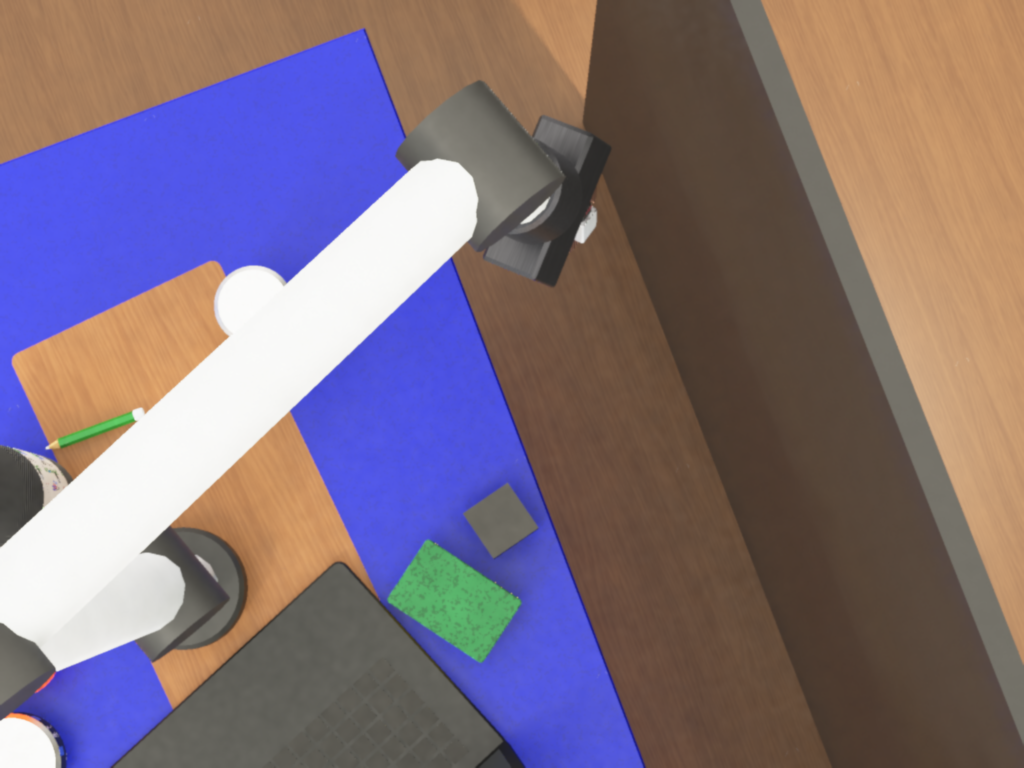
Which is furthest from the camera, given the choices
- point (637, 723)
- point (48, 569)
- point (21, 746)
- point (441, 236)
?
point (637, 723)

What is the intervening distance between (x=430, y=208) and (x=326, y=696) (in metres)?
0.628

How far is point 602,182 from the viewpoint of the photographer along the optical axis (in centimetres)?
305.2

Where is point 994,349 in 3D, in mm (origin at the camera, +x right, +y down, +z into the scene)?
(611, -44, 3030)

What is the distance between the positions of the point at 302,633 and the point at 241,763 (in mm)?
124

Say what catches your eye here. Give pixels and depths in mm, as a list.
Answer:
- sponge (454, 600): 2063 mm

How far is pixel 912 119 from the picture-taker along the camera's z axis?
3056mm

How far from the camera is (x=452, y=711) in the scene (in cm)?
207.9

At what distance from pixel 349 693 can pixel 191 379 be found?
0.615 metres

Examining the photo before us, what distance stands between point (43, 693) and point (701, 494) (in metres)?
1.135

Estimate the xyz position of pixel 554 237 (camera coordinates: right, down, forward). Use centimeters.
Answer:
(3.1, -10.8, 175.9)

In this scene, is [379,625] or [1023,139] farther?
[1023,139]

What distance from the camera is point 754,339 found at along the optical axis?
2202 millimetres

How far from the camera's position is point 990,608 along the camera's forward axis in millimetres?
1626

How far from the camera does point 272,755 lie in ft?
6.813

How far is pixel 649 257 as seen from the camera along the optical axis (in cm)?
286.0

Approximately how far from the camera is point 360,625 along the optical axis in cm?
208.6

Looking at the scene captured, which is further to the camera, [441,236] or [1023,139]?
[1023,139]
